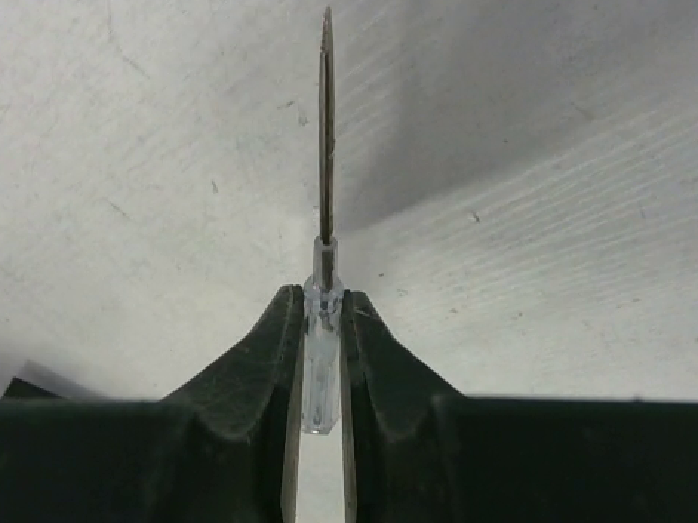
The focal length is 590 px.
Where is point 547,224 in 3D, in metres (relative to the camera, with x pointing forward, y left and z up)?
(0.153, -0.052, 0.010)

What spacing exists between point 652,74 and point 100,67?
0.126 metres

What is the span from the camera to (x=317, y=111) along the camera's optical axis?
0.138 m

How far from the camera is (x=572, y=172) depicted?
13.9 cm

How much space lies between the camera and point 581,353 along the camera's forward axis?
0.189m

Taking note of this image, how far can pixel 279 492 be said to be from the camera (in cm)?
6.4

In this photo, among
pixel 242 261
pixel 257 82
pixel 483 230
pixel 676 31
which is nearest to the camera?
pixel 676 31

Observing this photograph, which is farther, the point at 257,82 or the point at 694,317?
the point at 694,317

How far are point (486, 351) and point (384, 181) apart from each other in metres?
0.077

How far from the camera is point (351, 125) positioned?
0.458 feet

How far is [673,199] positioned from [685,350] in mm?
62

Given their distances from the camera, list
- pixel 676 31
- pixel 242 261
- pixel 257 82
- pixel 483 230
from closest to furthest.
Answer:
pixel 676 31 → pixel 257 82 → pixel 483 230 → pixel 242 261

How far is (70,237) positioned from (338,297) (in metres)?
0.099

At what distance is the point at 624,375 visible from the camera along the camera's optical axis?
0.635 feet

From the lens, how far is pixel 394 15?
0.118m

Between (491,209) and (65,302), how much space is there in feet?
0.526

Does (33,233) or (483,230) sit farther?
(33,233)

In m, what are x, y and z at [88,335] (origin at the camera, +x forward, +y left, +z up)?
(0.232, 0.104, -0.030)

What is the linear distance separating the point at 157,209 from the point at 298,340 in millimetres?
85

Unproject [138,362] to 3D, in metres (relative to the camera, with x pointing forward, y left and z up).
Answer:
(0.241, 0.087, -0.042)

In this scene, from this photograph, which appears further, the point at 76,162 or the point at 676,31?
the point at 76,162

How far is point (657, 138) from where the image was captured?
0.129 meters

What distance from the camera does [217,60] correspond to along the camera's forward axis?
132mm
